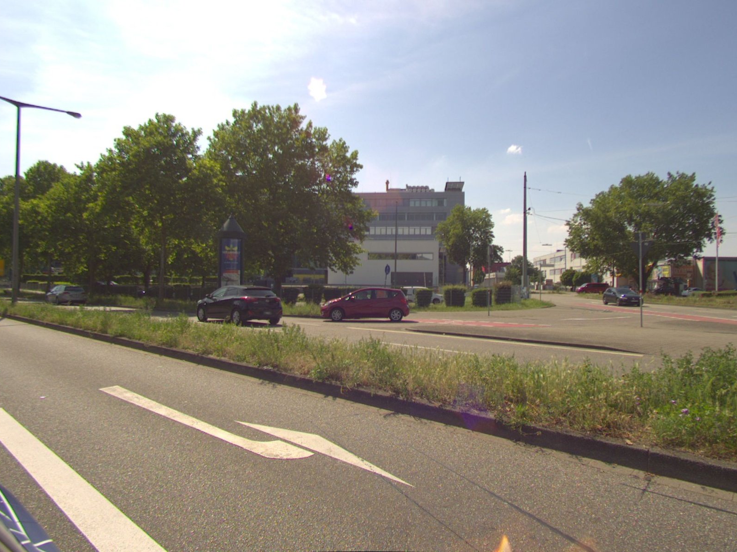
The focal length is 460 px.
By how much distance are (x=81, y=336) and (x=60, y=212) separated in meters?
34.9

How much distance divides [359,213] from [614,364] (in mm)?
31578

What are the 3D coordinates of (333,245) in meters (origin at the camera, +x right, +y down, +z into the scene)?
(-2.67, -2.25, 35.45)

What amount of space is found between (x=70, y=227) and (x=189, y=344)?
35.9 metres

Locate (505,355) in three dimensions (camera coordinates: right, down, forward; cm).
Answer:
(297, 167, 994)

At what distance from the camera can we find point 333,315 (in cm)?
2027

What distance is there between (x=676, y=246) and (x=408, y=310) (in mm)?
74350

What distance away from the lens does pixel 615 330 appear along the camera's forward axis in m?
16.6

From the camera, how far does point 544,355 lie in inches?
400

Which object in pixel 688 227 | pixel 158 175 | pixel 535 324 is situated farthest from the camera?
pixel 688 227

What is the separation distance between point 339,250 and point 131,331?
27681 millimetres

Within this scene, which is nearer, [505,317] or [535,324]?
[535,324]

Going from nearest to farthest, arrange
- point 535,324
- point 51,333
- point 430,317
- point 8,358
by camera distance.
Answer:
point 8,358 < point 51,333 < point 535,324 < point 430,317

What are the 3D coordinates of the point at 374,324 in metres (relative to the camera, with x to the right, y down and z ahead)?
(0.28, 2.03, 19.94)

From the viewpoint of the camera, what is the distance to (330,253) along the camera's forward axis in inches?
1390

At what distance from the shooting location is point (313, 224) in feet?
113

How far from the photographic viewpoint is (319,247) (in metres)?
35.5

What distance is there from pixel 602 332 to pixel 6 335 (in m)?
18.6

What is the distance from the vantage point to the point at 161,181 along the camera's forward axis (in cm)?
2858

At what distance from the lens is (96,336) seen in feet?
37.6

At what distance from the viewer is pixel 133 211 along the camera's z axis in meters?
31.2

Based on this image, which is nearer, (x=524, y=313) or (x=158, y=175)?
(x=524, y=313)

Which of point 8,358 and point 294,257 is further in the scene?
point 294,257
